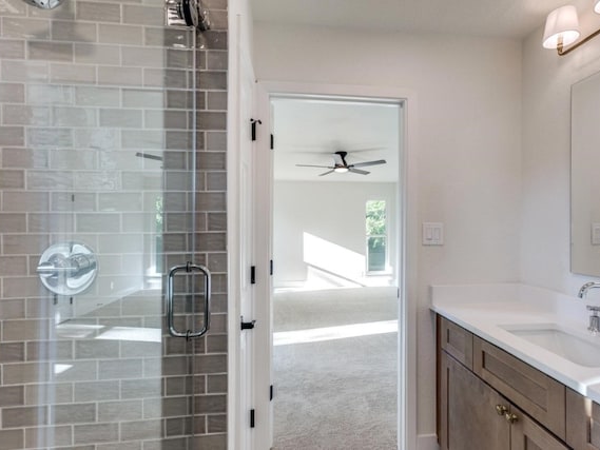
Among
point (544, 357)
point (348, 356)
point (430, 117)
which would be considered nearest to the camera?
point (544, 357)

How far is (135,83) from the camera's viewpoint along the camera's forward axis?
50.5 inches

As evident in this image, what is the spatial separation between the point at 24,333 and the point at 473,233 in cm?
219

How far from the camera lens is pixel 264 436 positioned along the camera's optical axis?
1.93 meters

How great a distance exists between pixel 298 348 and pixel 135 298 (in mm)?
2677

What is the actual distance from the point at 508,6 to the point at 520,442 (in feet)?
6.54

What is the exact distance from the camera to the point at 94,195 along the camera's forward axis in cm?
133

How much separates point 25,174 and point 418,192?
5.97 ft

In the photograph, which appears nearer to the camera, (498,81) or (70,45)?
(70,45)

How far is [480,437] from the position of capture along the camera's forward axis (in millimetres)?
1496

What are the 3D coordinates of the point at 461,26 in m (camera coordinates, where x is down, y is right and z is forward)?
(-1.12, 0.91, 1.91)

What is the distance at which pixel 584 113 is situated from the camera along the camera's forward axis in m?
1.61

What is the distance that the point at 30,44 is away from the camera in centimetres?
126

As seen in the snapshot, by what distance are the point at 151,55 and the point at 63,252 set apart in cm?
81

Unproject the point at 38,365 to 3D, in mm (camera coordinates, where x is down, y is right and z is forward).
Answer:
(515, -958, 1294)

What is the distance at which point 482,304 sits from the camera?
1.95m

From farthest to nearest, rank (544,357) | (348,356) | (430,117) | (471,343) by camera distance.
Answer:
(348,356) > (430,117) > (471,343) > (544,357)

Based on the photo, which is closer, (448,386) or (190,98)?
(190,98)

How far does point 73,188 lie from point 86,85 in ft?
1.25

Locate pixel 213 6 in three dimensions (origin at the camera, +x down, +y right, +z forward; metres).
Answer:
(-0.80, -0.32, 1.28)

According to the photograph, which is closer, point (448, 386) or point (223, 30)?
point (223, 30)

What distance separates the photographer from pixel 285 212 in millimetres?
7818

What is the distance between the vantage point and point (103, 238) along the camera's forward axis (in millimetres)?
1326
